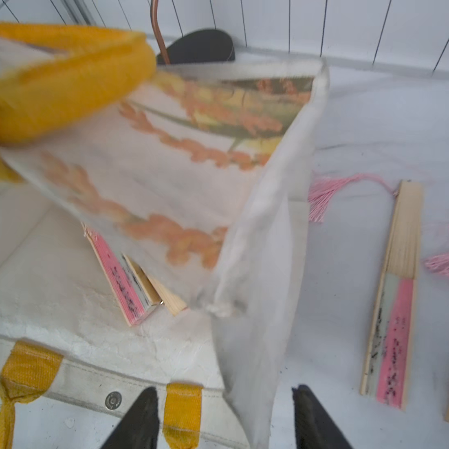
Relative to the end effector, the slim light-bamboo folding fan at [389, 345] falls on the right.
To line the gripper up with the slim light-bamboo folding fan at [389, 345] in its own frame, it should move 5.6 in right and 3.7 in down.
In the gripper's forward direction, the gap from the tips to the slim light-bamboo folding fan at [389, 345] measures 4.6 in.
